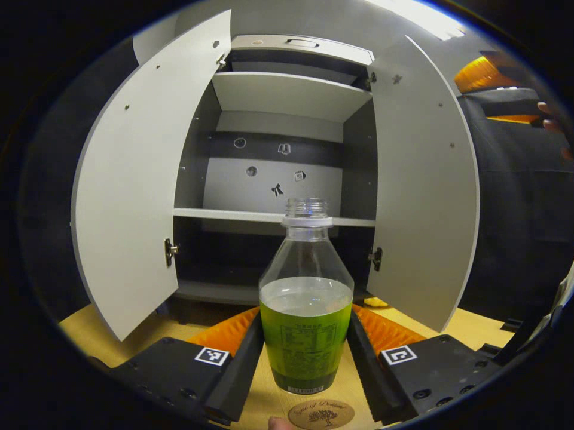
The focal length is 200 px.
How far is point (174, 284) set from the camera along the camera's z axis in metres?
0.33

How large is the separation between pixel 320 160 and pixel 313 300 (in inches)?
25.86

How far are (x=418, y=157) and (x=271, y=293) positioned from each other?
1.146ft

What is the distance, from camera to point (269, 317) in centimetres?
10.1

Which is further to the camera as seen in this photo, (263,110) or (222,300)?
(263,110)

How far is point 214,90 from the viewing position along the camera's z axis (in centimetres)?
46.5

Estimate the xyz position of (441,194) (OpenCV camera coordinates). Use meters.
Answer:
(0.242, -0.038, 0.228)

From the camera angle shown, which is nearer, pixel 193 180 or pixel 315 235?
pixel 315 235

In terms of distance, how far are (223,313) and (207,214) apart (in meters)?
0.33

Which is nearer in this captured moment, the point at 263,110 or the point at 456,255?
the point at 456,255

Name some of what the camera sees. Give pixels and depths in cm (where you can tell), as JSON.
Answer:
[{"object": "wooden tabletop", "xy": [96, 335]}, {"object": "round brown coaster", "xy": [322, 413]}, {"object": "tall grey cabinet", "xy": [281, 137], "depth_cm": 65.5}]

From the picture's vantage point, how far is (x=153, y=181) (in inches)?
10.30

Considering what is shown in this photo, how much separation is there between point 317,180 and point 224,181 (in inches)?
12.97

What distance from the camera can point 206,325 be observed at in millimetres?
396

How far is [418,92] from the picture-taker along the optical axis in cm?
23.8

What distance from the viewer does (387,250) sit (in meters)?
0.36

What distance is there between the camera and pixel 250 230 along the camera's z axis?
24.05 inches

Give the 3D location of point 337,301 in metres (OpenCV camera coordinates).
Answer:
(0.028, 0.057, 0.097)
